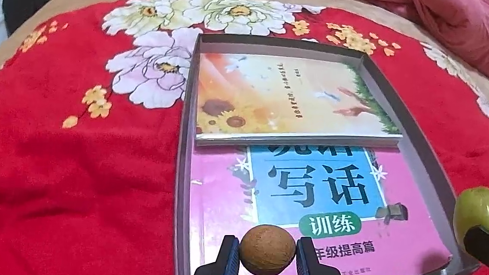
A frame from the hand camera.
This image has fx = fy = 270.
Does hugging the right side of the frame give more or less clearance from the green fruit at <480, 210> than hugging the left side?
Less

Seen from the camera, does reaching the small brown round fruit at <268, 256> from its left put the hand between the green fruit at <480, 210> and the small brown round fruit at <268, 256>?
No

